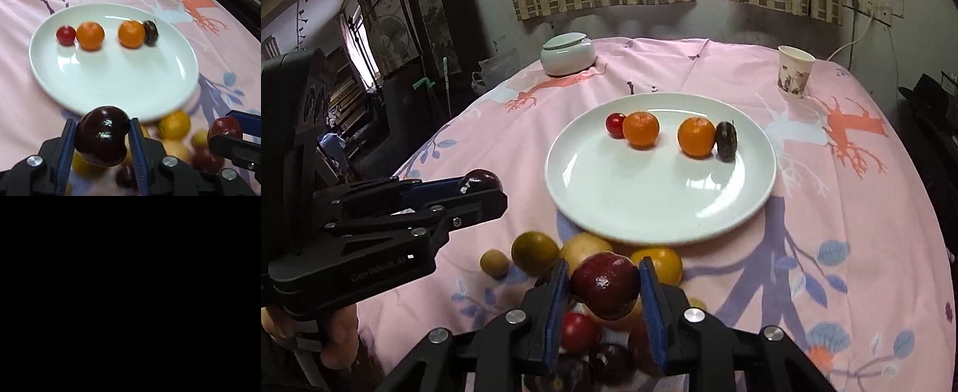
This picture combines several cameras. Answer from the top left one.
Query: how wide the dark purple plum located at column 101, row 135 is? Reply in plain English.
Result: Width-wise, the dark purple plum located at column 101, row 135 comes in at 2.7cm.
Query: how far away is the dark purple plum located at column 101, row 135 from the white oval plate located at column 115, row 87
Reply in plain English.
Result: The white oval plate located at column 115, row 87 and the dark purple plum located at column 101, row 135 sit about 17.4cm from each other.
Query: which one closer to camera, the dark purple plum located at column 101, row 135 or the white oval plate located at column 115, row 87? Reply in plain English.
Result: Between the dark purple plum located at column 101, row 135 and the white oval plate located at column 115, row 87, the one more in the foreground is the dark purple plum.
